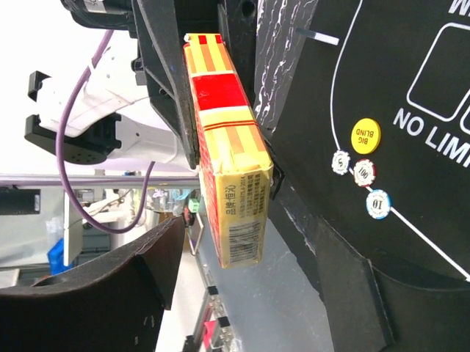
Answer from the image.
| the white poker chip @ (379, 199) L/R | Right. |
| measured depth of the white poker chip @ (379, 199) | 430 millimetres. |
